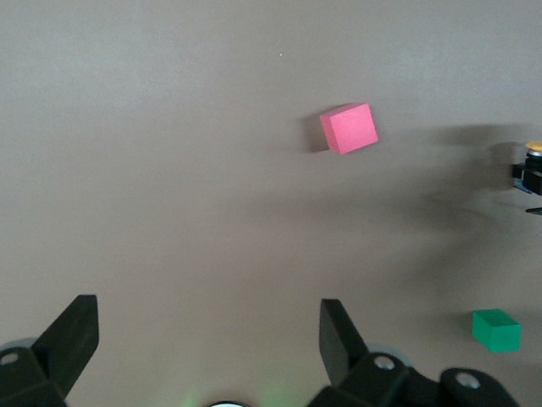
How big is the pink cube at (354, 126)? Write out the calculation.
Physical span ≈ 7.1 cm
Edge pixels: (326, 135), (372, 121)
Apparent span = sqrt((372 - 326)^2 + (135 - 121)^2) = 48 px
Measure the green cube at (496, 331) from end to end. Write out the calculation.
Physical span ≈ 7.3 cm
Edge pixels: (496, 309), (496, 351)
Apparent span = 351 - 309 = 42 px
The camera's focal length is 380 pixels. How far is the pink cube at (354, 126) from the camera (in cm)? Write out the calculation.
Distance = focal length * physical span / apparent span = 380 * 7.1 / 48 = 56.2 cm
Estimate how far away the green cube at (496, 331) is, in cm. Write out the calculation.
Distance = focal length * physical span / apparent span = 380 * 7.3 / 42 = 66.0 cm
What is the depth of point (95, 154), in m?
0.614
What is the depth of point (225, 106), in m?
0.604
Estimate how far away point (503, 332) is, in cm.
63.8
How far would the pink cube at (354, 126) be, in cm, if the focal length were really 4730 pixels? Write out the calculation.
Distance = focal length * physical span / apparent span = 4730 * 7.1 / 48 = 699.6 cm
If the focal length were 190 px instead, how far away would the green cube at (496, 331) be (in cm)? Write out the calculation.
Distance = focal length * physical span / apparent span = 190 * 7.3 / 42 = 33.0 cm
